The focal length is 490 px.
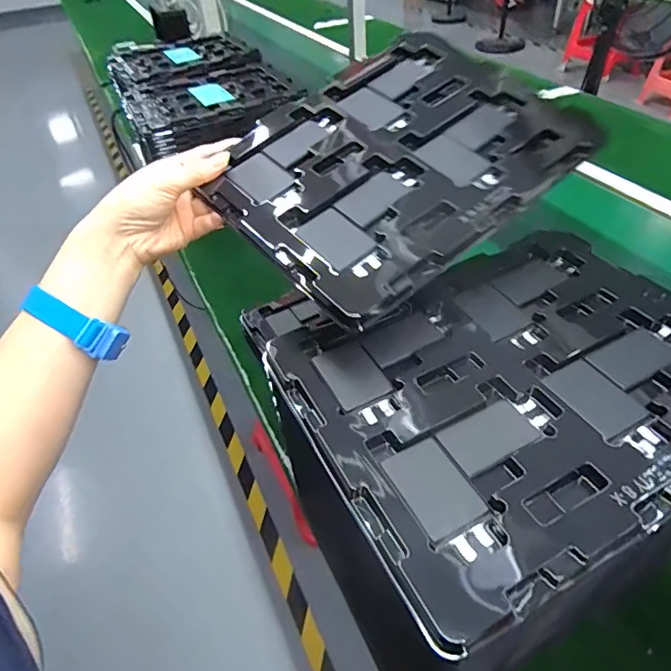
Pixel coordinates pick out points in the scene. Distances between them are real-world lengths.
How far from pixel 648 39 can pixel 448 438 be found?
1341 mm

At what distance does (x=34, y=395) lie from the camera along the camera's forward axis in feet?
1.121

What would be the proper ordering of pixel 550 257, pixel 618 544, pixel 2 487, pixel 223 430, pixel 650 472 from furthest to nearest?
1. pixel 223 430
2. pixel 550 257
3. pixel 2 487
4. pixel 650 472
5. pixel 618 544

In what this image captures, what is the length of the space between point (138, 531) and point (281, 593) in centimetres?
37.3

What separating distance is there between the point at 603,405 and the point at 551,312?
8.2cm

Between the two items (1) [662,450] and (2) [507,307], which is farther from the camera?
(2) [507,307]

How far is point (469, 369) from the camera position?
0.325 metres

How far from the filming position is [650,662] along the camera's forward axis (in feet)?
1.270

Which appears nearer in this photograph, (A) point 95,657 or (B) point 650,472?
(B) point 650,472

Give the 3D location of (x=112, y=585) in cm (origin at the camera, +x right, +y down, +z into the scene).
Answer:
(-36.9, 41.4, 81.7)

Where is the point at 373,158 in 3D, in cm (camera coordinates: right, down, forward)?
(3.0, -14.0, 39.0)

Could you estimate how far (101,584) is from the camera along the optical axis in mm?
803

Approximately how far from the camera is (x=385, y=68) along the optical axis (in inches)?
17.80

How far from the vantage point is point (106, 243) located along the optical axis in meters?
0.374

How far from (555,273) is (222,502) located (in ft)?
3.708

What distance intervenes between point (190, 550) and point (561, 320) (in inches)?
36.49

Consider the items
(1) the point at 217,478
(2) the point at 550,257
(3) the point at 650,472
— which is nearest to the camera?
(3) the point at 650,472

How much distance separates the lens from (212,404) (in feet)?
5.070

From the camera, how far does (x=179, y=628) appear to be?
2.734 feet

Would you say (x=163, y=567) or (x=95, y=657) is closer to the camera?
(x=95, y=657)

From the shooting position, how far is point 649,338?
332mm

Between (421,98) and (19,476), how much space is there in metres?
0.427

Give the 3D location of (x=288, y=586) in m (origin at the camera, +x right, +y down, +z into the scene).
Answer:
(-0.109, 0.587, 1.155)
